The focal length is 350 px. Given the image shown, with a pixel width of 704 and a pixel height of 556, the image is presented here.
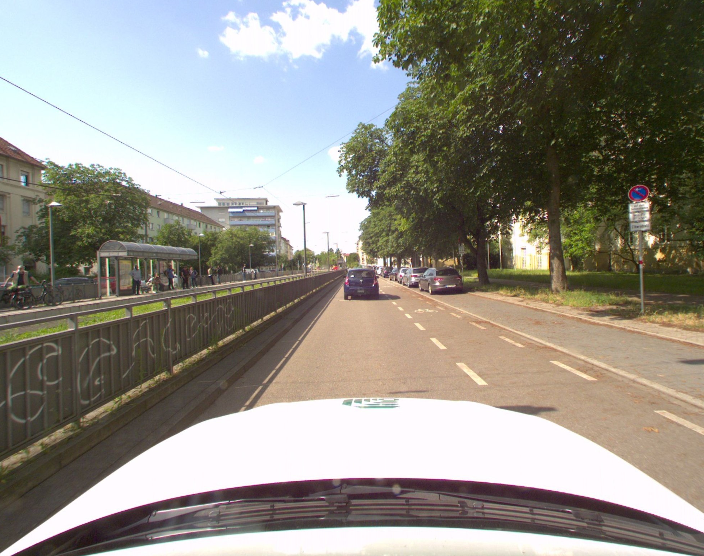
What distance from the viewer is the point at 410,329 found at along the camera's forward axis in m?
8.52

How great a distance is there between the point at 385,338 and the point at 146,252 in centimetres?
1862

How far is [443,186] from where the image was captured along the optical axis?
14.7m

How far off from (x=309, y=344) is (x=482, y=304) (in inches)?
333

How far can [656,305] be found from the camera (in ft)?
31.4

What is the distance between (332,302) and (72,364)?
12.4m

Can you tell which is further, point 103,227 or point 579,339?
point 103,227

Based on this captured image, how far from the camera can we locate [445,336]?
7.54 metres

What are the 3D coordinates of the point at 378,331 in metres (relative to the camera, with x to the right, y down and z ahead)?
(0.65, 1.27, 8.45)

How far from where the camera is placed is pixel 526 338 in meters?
7.19

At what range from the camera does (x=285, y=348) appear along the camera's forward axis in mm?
6901

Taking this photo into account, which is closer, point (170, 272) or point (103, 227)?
point (170, 272)

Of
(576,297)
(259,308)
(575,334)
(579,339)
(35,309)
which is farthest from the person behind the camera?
(35,309)

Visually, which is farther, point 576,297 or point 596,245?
point 596,245

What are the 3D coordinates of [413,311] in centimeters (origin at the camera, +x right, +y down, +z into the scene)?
(216, 114, 1208)

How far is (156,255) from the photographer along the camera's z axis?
21.9 metres

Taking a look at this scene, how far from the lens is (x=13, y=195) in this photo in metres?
41.5

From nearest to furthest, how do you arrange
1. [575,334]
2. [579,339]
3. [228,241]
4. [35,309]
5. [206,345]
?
1. [206,345]
2. [579,339]
3. [575,334]
4. [35,309]
5. [228,241]

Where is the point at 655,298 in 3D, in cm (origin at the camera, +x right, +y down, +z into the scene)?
(1023, 68, 1135)

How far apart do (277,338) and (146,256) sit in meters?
17.1

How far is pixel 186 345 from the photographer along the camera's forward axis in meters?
4.87

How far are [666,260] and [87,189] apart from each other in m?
54.6

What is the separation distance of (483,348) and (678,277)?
21384mm
